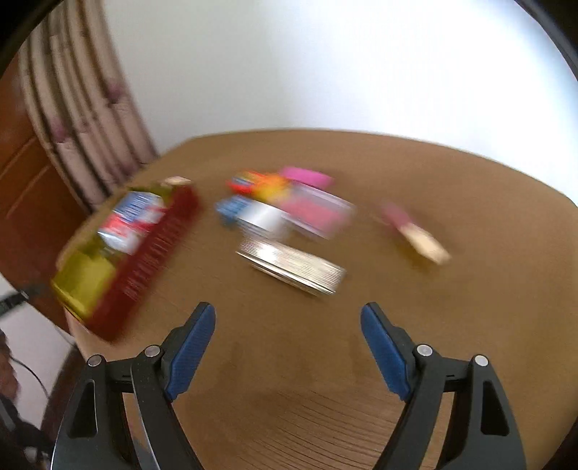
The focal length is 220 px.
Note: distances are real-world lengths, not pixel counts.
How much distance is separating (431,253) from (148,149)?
3.563ft

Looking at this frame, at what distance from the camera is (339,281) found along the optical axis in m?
0.210

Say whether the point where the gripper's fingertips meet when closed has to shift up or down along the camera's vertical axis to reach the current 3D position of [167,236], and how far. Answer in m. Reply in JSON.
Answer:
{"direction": "up", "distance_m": 0.049}

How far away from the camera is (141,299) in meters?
0.234

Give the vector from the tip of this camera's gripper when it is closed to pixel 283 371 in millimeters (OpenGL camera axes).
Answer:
(-3, -69, -37)

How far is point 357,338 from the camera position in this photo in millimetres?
169

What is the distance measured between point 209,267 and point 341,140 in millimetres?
346

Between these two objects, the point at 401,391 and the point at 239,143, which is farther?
the point at 239,143

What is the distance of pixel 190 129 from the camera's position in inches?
25.84

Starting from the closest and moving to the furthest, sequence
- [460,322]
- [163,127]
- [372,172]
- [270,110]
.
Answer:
[460,322] < [372,172] < [270,110] < [163,127]

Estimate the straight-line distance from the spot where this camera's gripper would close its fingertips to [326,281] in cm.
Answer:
7.8

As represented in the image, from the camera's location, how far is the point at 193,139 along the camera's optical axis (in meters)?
0.664

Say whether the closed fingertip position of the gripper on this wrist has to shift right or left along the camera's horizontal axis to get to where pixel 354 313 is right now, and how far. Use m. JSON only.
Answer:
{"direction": "right", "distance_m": 0.061}

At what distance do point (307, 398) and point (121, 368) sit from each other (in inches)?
5.48

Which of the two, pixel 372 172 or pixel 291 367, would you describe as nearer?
pixel 291 367

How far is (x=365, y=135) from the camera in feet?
1.304

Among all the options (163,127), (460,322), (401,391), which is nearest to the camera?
(401,391)

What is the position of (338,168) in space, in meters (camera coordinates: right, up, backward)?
(0.086, 0.125, -0.339)

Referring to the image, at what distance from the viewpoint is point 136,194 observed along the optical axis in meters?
0.303

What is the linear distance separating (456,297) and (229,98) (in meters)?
0.644

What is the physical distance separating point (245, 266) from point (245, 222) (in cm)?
5.2

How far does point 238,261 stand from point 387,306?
0.547ft

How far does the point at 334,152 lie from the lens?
1.236ft

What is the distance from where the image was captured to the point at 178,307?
0.228 meters

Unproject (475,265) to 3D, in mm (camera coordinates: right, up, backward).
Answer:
(202, -21, -173)

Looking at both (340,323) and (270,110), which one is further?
(270,110)

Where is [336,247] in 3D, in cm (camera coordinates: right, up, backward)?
(5.5, -0.2, -23.6)
